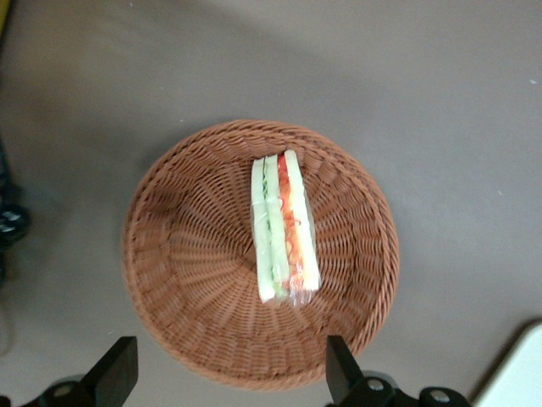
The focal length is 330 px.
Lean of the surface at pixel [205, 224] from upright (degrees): 84°
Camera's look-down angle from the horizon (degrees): 80°
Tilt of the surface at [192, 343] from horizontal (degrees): 54°
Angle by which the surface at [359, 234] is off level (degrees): 63°
